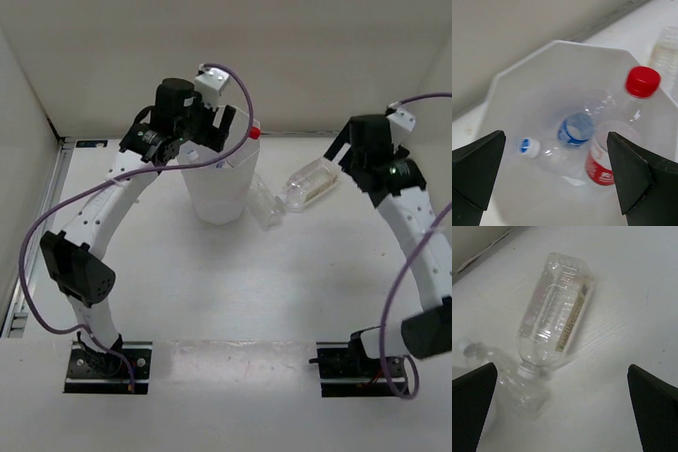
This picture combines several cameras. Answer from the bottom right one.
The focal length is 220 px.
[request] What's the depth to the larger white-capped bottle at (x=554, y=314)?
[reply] 15.5 inches.
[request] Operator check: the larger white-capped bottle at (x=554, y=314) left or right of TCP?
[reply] Left.
